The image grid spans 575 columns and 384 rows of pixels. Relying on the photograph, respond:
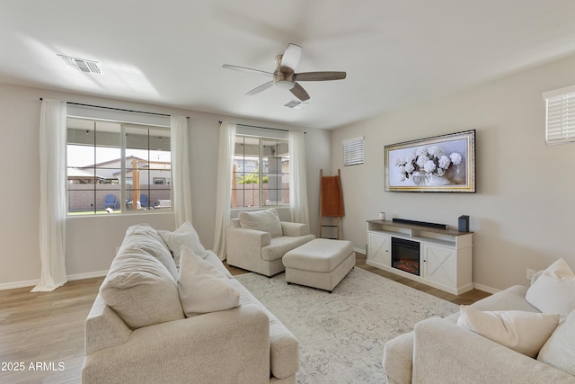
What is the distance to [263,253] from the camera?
357 cm

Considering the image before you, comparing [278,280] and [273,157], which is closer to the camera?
[278,280]

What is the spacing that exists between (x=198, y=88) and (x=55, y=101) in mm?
1906

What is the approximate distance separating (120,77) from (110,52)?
608 millimetres

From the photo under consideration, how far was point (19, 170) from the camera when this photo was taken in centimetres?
327

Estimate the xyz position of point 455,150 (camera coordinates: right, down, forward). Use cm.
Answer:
(221, -55, 336)

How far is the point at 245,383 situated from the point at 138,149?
3900mm

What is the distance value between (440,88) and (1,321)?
5449 mm

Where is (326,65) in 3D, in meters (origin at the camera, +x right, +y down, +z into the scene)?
(0.41, -1.34, 2.69)

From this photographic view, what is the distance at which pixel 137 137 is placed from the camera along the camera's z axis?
4039 mm

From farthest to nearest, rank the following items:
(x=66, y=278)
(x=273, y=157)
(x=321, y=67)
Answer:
(x=273, y=157) > (x=66, y=278) > (x=321, y=67)

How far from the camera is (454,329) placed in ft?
3.66

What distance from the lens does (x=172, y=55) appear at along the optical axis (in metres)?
2.50

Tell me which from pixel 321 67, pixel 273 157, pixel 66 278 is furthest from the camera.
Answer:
pixel 273 157

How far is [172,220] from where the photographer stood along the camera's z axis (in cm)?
411

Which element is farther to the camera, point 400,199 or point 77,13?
point 400,199

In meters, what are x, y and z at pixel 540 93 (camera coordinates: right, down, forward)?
(2.68, -1.04, 2.69)

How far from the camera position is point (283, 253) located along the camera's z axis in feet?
11.9

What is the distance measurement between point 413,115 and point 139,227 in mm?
4032

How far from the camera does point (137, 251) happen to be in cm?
157

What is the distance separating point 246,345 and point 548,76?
12.4 feet

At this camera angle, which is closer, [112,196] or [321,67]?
[321,67]

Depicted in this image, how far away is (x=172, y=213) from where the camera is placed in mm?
4133
